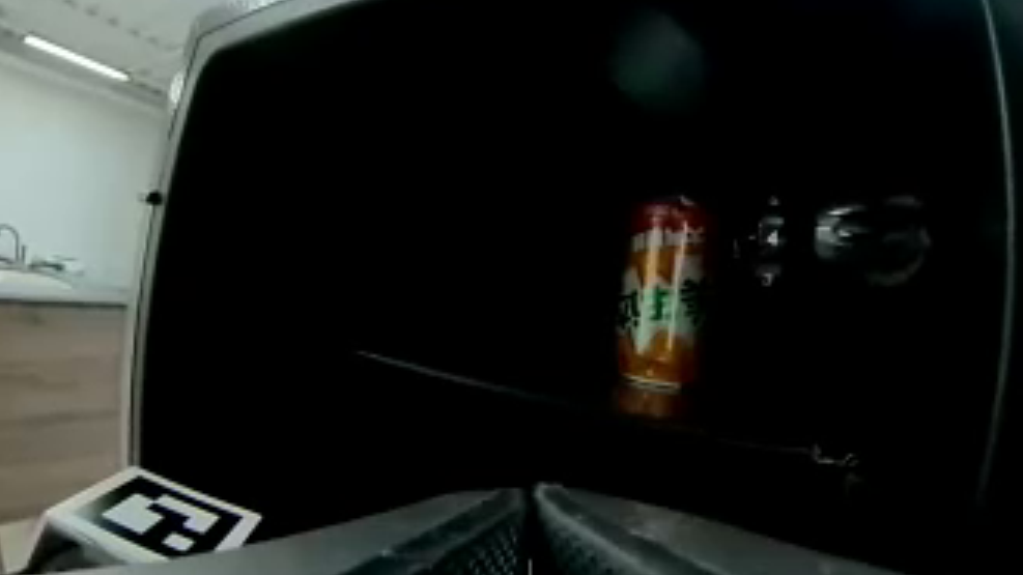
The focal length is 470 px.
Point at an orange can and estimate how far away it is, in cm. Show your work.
Position in the image: (660, 306)
Edges: (620, 301), (697, 309)
Apparent span = √((697 − 620)² + (309 − 301)²) = 77 px
Actual span ≈ 4.9 cm
Distance = focal length × actual span ÷ apparent span = 470 × 4.9 ÷ 77 = 29.9 cm
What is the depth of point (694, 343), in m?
0.282
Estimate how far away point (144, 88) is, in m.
4.405
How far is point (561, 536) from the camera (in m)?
0.089
